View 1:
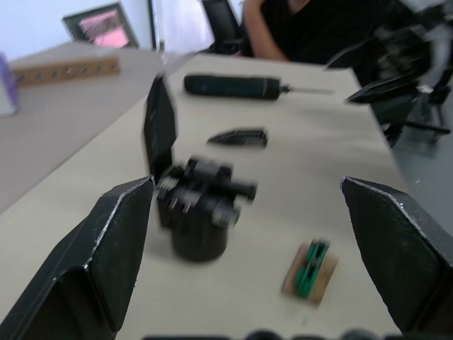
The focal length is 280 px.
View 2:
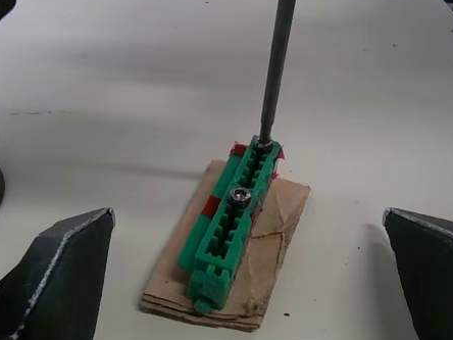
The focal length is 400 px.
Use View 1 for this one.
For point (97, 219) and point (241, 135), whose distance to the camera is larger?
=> point (241, 135)
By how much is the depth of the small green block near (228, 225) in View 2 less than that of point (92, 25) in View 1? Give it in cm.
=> 85.7 centimetres
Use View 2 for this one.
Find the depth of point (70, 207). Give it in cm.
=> 11.1 centimetres
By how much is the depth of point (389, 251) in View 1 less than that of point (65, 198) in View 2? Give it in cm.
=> 3.9 centimetres
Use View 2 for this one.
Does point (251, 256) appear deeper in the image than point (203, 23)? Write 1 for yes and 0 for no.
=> 0
